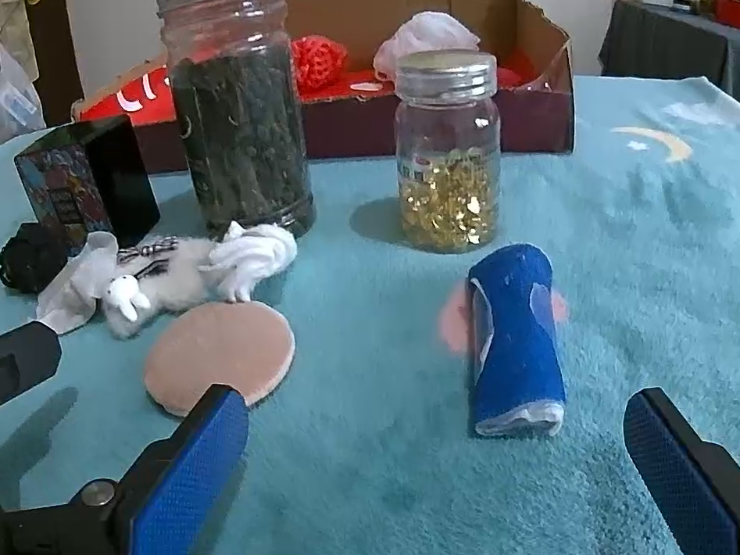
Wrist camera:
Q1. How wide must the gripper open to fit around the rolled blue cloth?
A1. About 0.028 m

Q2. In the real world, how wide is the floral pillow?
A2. Can't see any floral pillow

